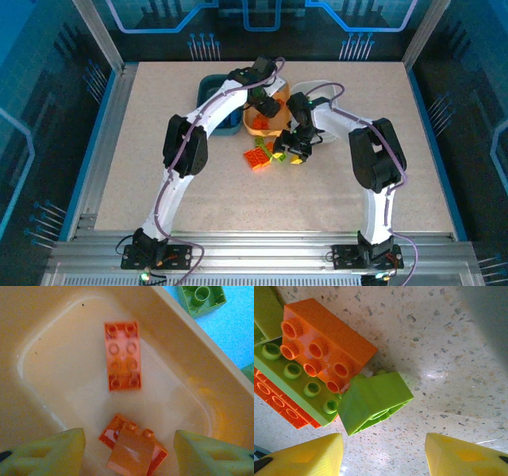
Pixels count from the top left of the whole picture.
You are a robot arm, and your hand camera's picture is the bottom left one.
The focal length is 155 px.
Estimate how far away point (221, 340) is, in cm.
15.8
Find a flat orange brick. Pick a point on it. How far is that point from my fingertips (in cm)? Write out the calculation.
Where the fingertips would meet: pixel (129, 437), depth ≈ 9.3 cm
Flat orange brick: pixel (123, 355), depth ≈ 14.0 cm
Ahead = object depth − fingertip depth = 14.0 − 9.3 = 4.7 cm
Right of the fingertips ≈ -0.5 cm
Down from the fingertips ≈ -5.7 cm
Distance = √(ahead² + right² + down²) = √(4.7² + (-0.5)² + (-5.7)²) = 7.4 cm
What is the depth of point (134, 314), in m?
0.16
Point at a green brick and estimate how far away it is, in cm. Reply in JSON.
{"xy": [200, 299], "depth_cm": 14.7}
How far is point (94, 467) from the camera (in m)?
0.16
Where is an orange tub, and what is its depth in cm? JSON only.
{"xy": [186, 349], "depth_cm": 12.8}
